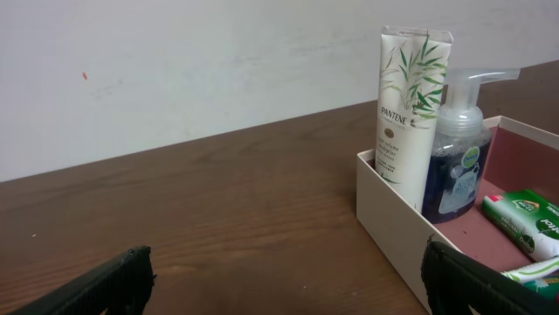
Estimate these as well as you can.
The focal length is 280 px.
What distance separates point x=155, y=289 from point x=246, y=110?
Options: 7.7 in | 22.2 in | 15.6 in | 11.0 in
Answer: 15.6 in
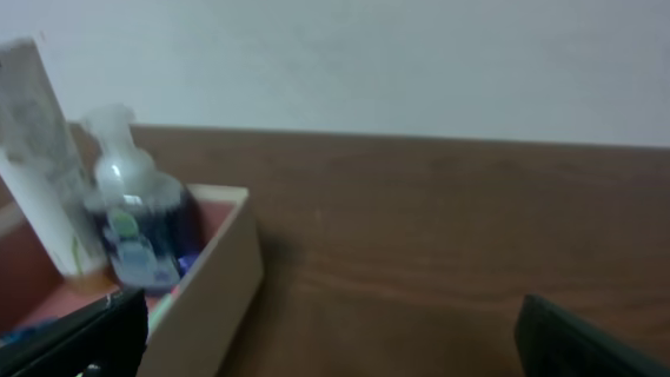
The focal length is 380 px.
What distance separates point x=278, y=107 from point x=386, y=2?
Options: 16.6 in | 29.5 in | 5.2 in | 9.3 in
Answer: 9.3 in
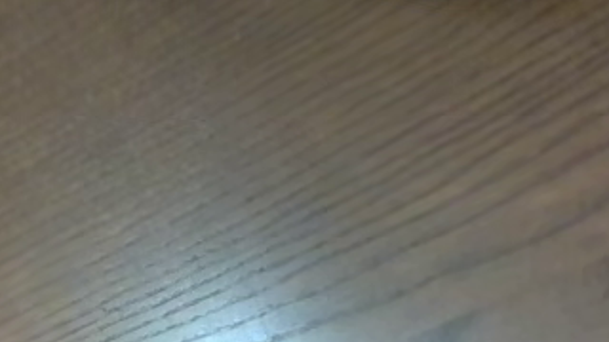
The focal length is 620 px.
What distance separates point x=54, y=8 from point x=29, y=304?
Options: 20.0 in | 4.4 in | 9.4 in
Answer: 4.4 in
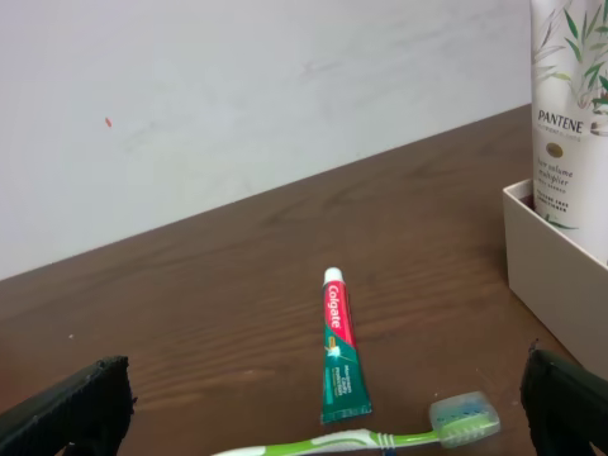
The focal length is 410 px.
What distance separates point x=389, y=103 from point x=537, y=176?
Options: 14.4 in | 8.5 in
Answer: 14.4 in
